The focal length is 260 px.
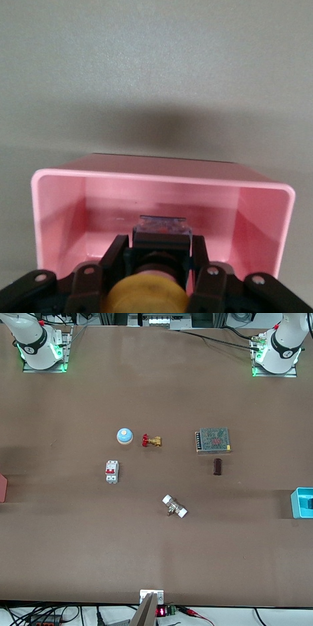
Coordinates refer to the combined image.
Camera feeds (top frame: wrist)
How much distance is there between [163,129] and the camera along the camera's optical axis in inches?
7.91

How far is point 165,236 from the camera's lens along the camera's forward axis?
0.153 meters

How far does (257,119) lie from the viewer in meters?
0.197

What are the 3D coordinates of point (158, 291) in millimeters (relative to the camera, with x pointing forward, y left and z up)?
(109, -1, -57)

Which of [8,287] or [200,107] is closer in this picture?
[8,287]

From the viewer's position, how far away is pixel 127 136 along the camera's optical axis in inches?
7.99

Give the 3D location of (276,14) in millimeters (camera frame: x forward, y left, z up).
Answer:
(179, -87, 103)

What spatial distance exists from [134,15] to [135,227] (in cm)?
14.5

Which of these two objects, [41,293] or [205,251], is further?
[205,251]

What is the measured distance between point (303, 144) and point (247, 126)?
5.1 cm

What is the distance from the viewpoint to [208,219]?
21.7 centimetres

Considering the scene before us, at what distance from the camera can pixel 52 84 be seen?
195 mm

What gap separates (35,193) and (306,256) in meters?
0.231

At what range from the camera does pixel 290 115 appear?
196mm

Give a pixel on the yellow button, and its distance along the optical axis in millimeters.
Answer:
[148, 296], 107 millimeters

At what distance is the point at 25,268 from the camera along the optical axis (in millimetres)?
233

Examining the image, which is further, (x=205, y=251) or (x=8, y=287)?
(x=205, y=251)

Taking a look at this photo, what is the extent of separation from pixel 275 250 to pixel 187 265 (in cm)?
5.6
